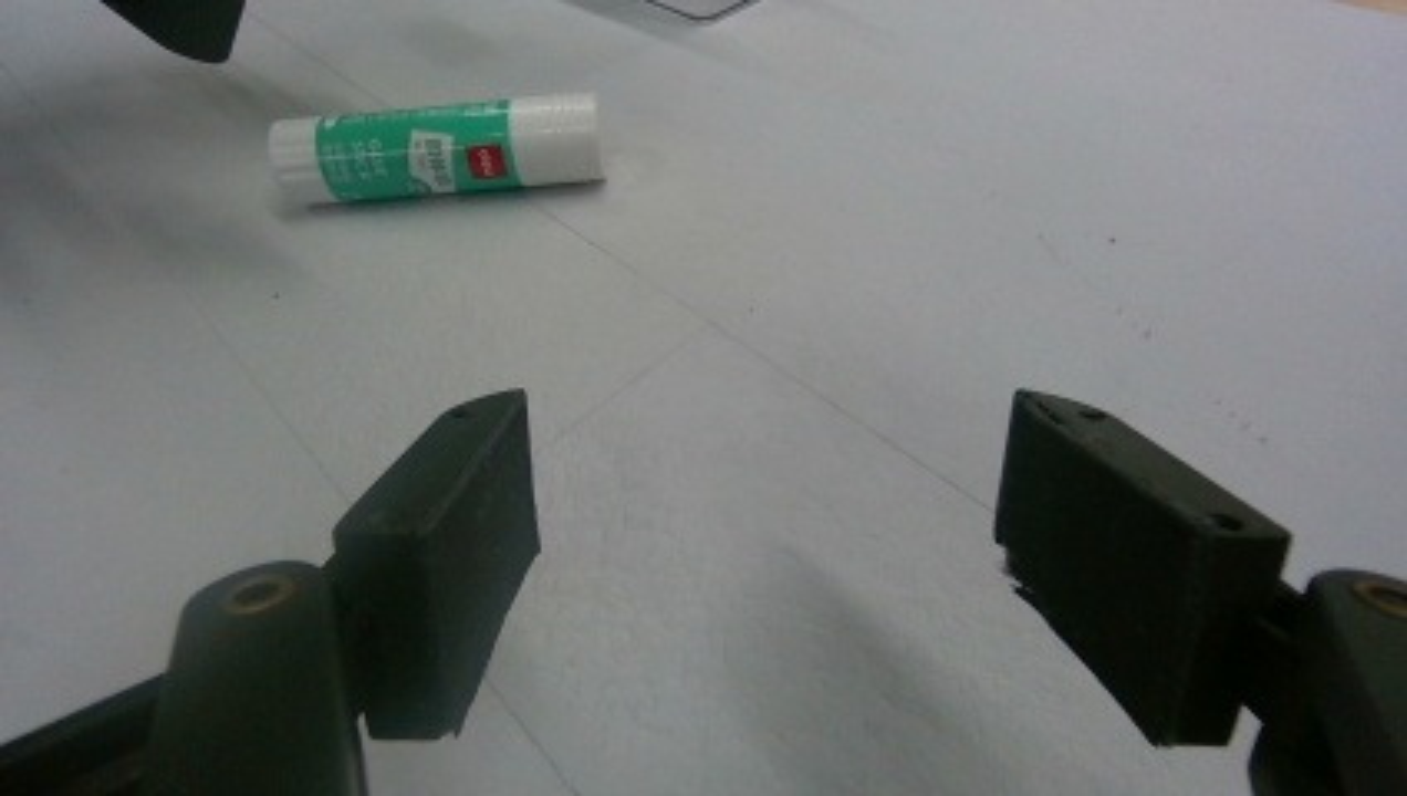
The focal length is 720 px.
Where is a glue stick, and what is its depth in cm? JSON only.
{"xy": [496, 144], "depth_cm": 20.6}
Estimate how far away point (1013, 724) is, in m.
0.121
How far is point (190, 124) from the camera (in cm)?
26.5
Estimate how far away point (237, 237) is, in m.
0.220
